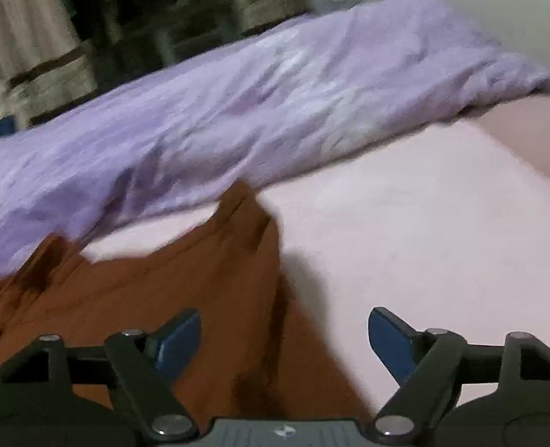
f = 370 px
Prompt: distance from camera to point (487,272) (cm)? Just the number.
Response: 22.6

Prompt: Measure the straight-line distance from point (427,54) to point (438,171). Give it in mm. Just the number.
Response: 291

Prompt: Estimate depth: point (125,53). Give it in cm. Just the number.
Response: 269.9

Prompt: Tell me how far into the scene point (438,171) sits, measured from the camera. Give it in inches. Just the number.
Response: 13.1

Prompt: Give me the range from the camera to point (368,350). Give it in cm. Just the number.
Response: 21.4

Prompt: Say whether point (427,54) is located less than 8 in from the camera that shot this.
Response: no

